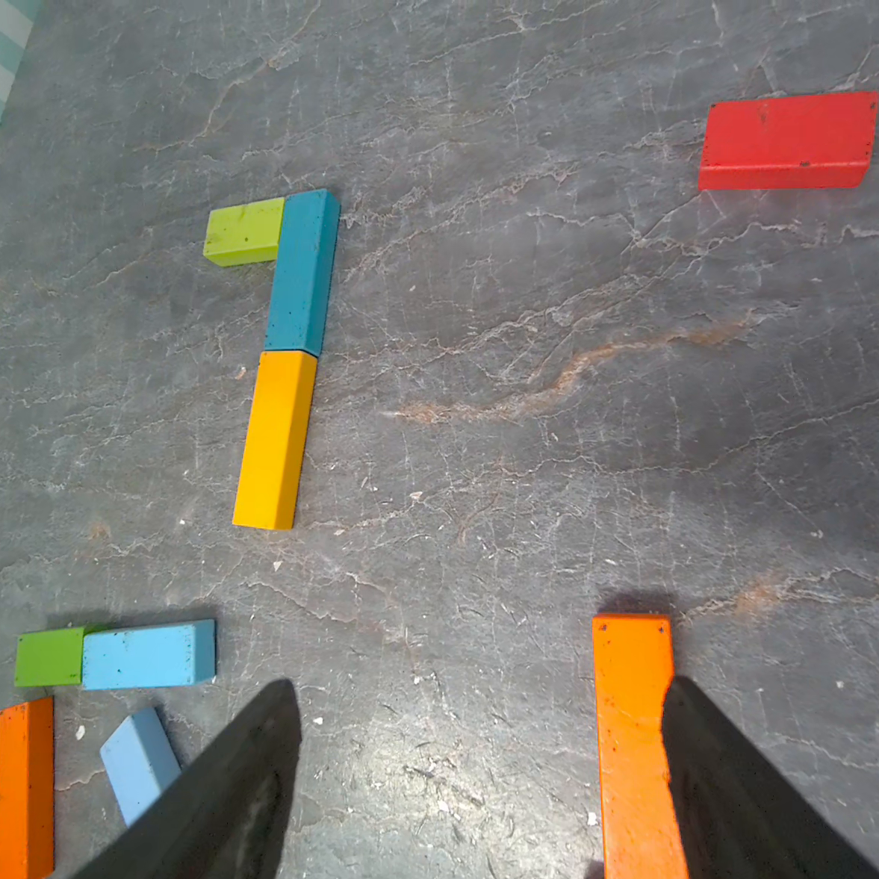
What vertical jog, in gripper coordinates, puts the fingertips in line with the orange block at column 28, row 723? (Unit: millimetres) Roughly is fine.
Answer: Down by 191 millimeters.
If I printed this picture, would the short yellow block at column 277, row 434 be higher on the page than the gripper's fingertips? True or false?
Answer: True.
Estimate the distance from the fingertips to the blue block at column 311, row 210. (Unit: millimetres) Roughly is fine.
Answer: About 276 millimeters.
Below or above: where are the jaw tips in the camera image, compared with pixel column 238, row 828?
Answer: Above.
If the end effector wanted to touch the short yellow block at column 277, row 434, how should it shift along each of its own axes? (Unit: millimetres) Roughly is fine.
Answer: Left by 112 millimeters, then down by 33 millimeters, then forward by 178 millimeters.
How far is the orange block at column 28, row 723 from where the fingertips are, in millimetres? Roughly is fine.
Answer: approx 359 millimeters
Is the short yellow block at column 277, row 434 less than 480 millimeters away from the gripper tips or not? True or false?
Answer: true
